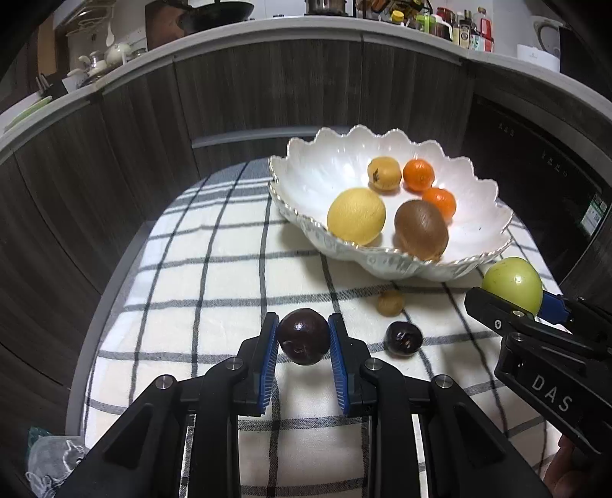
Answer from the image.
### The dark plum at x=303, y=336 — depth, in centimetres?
10.3 centimetres.

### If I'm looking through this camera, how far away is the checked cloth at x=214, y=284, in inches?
8.5 inches.

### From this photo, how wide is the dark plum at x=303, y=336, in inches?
1.0 inches.

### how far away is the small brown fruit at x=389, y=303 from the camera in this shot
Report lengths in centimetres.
18.1 centimetres.

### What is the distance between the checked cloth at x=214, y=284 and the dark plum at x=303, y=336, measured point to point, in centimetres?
14.3 centimetres.

